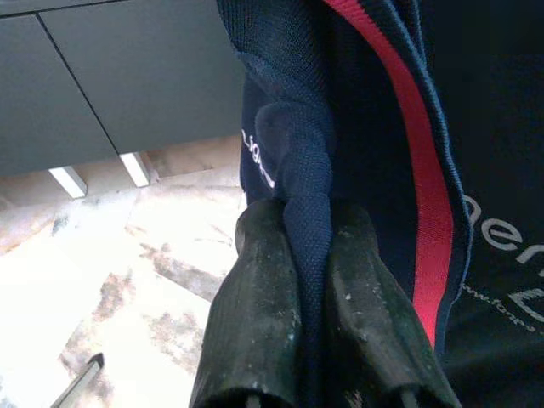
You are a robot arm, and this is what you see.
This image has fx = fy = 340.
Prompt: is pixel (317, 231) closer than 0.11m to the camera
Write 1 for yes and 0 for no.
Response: 1

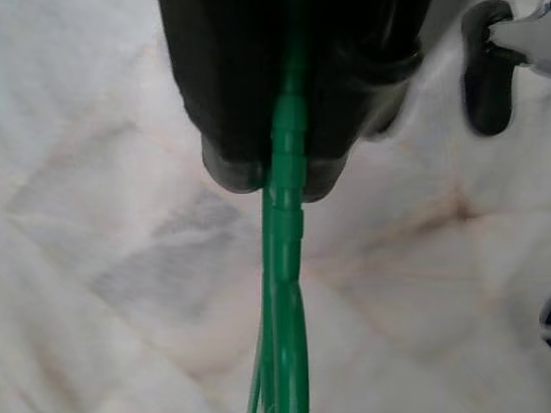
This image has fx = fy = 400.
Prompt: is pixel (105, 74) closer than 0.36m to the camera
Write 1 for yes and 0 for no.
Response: 0

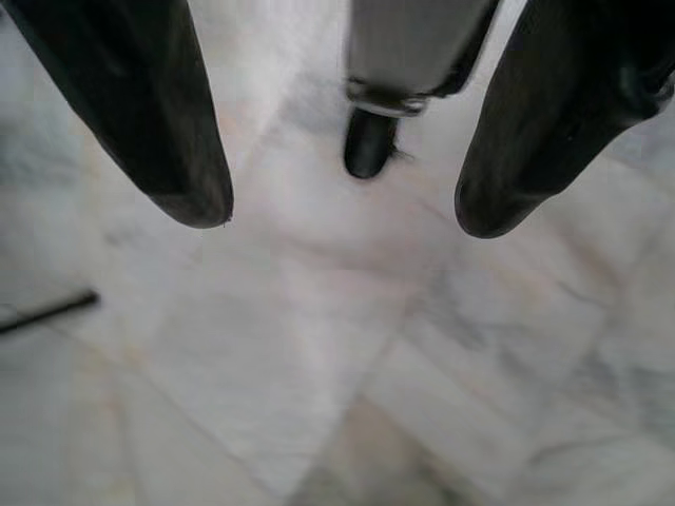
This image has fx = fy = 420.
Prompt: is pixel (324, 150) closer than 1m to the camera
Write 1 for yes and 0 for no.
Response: 1

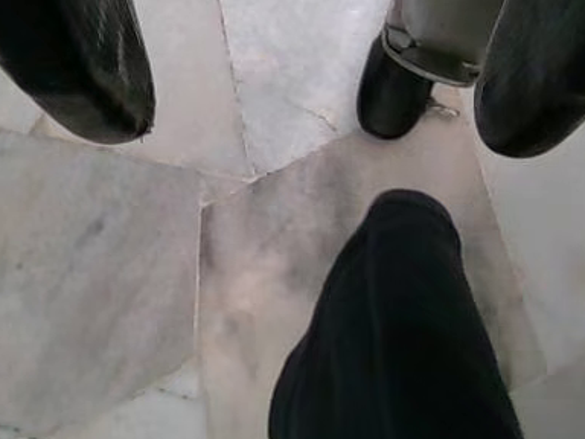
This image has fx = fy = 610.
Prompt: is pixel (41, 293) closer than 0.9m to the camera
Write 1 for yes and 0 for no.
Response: 1

